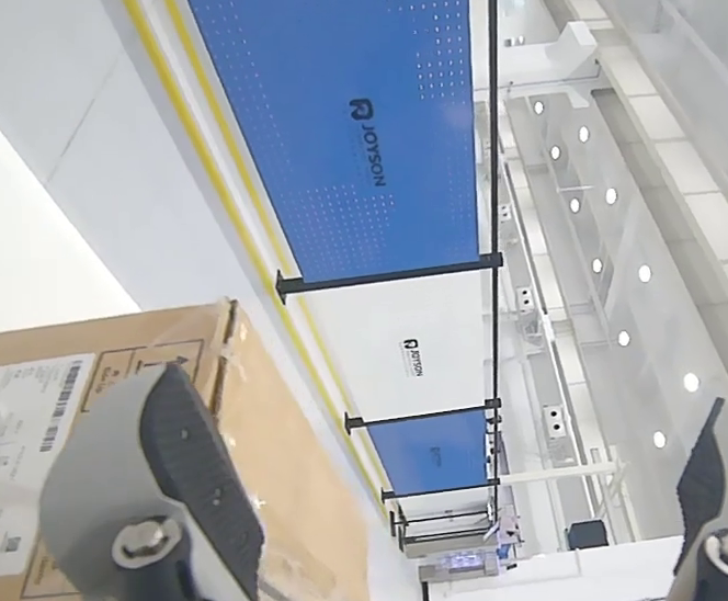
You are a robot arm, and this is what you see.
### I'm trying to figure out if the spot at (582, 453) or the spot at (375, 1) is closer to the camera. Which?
the spot at (375, 1)

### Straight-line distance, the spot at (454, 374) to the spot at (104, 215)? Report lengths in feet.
about 7.2ft

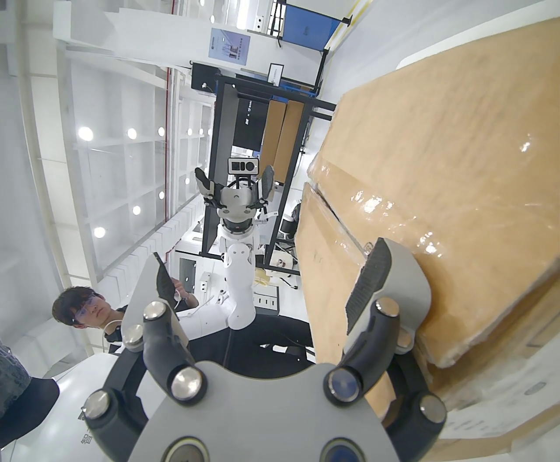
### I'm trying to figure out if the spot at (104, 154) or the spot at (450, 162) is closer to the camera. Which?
the spot at (450, 162)

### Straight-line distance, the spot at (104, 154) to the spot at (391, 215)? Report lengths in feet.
about 16.4ft

